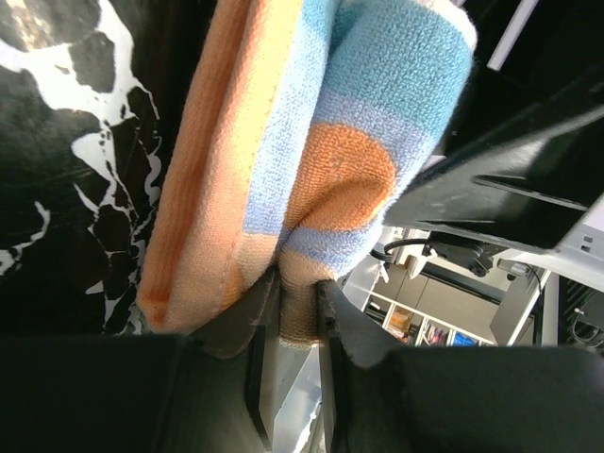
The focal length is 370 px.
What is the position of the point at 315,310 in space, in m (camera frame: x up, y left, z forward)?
(-0.029, -0.005, 0.136)

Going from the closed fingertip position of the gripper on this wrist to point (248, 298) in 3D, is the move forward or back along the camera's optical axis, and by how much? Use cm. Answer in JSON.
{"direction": "back", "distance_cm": 4.3}

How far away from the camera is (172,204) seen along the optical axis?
96 mm

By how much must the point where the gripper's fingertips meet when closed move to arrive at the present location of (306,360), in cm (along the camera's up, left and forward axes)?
(-11.7, -0.5, 23.6)

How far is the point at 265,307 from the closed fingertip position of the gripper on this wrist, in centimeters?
5.0

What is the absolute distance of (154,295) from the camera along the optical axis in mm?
104

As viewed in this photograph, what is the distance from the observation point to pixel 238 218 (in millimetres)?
103

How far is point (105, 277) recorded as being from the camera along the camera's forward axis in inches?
3.51

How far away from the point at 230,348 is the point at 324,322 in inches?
1.45

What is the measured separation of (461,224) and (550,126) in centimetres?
4.6

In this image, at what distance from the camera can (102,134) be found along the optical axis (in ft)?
0.243

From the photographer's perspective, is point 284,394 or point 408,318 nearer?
point 284,394

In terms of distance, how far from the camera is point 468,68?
10.3 centimetres

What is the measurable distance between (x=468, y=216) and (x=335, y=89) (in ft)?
0.256

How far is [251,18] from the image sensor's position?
0.267 feet

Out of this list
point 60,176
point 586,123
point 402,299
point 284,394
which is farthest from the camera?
point 402,299

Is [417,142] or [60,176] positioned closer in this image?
[60,176]

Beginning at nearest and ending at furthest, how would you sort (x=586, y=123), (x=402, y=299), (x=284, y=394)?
(x=586, y=123), (x=284, y=394), (x=402, y=299)

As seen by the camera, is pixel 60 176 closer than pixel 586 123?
Yes

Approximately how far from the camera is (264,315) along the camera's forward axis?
0.095 m

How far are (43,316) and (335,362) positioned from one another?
0.203 feet

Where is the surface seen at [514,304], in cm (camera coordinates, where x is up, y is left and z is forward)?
(-20.6, -58.6, 101.2)

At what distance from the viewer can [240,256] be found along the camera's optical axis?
0.356 feet

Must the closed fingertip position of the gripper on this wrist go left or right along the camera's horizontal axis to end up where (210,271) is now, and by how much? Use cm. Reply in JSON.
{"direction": "left", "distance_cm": 2.4}

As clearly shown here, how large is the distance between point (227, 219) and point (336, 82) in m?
0.049

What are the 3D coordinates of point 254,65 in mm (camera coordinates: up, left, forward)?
(38, 11, 85)
